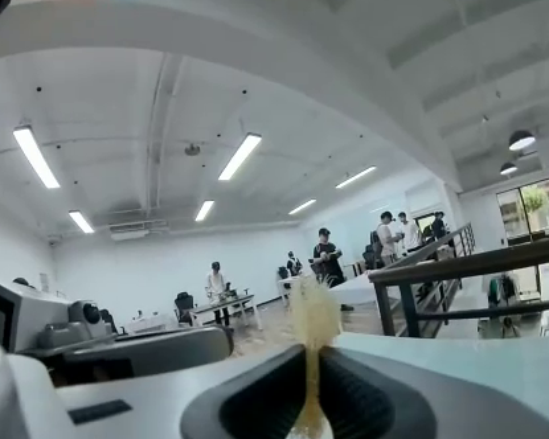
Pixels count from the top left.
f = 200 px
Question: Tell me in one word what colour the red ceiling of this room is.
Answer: White

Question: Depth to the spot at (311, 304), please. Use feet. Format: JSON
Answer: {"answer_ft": 0.4}

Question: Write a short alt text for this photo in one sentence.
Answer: A gripper holds a pale yellowish item in a bright white room where several people stand in the background.

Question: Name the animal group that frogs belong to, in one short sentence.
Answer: Frogs are amphibians.

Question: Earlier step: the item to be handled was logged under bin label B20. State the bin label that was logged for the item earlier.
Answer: Bin label B20

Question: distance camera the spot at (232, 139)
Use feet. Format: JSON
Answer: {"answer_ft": 12.0}

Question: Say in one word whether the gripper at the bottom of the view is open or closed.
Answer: Closed

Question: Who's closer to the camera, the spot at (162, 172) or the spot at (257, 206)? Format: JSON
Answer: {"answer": "spot at (162, 172)"}

